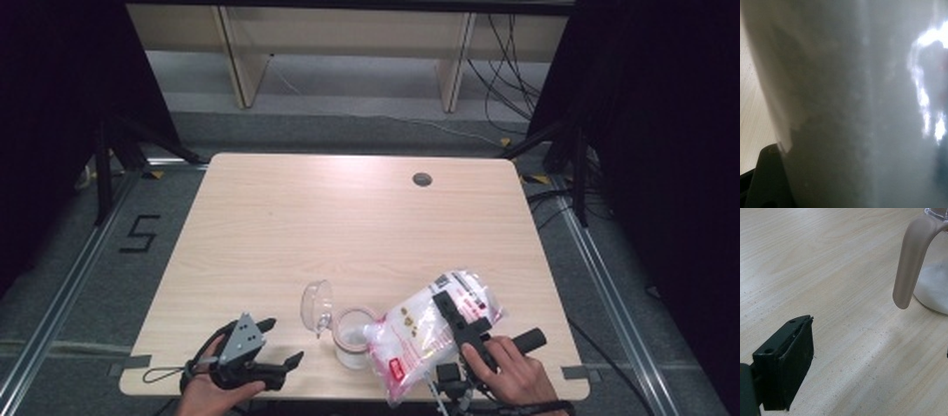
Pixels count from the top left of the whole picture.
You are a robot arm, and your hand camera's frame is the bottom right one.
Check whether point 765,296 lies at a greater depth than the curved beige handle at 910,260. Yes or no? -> Yes.
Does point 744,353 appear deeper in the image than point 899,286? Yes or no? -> Yes.
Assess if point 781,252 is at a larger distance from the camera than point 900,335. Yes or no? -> Yes.
